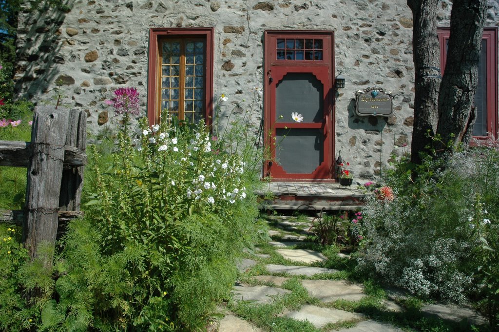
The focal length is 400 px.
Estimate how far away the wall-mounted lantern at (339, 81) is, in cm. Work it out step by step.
Edges: (340, 71), (340, 89)
Actual span ≈ 31.1 cm
Span in pixels = 89 - 71 = 18 px
Depth = focal length × actual span / span in pixels = 400 × 31.1 / 18 = 691.1 cm
